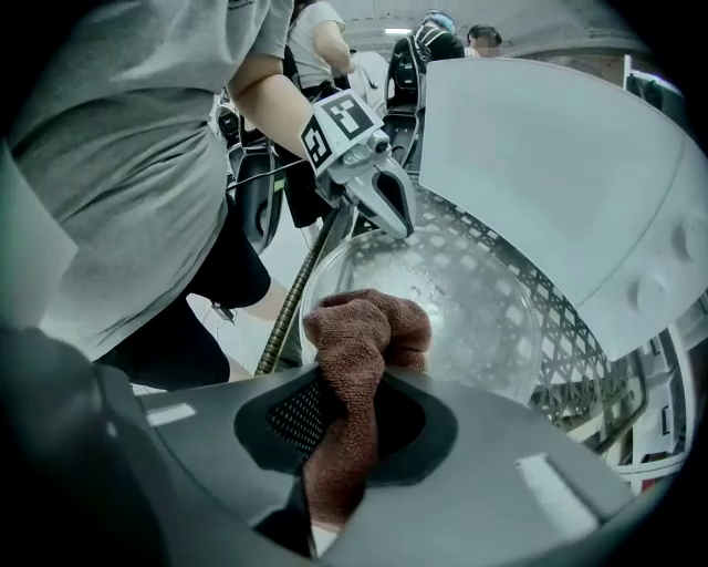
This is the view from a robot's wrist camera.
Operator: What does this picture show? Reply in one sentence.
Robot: A gripper holds a reddish-brown cloth near a round, clear dish-like object, while a person in a grey shirt stands beside it with another gripper and other people are in the background.
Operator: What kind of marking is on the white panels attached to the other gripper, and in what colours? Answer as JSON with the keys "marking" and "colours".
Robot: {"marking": "square fiducial-style markers", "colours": ["black", "white"]}
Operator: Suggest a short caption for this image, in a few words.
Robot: Gripper holding a crumpled cloth
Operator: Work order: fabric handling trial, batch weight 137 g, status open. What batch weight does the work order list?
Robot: The work order lists a batch weight of 137 g.
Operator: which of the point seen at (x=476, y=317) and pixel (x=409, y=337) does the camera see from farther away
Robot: the point seen at (x=476, y=317)
